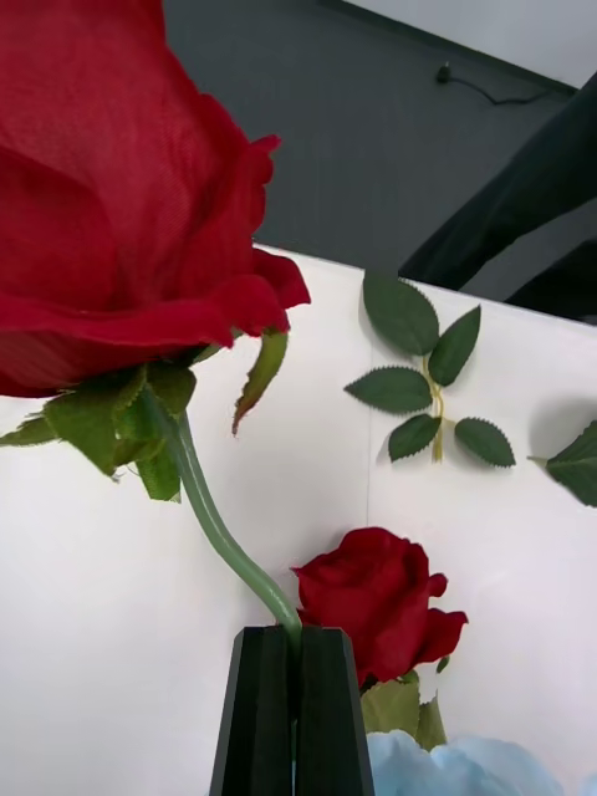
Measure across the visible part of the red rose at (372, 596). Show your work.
Real span ≈ 6.6 cm
Edges: (339, 547), (417, 663)
Span in pixels = sqrt((417 - 339)^2 + (663 - 547)^2) = 140 px
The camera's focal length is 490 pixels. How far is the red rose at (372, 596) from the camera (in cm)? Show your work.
Depth = focal length * real span / span in pixels = 490 * 6.6 / 140 = 23.1 cm
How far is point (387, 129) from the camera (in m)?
1.449
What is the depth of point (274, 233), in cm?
124.2
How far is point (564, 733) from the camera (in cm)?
28.6
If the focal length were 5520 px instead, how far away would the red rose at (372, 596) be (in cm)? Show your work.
Depth = focal length * real span / span in pixels = 5520 * 6.6 / 140 = 260.2 cm
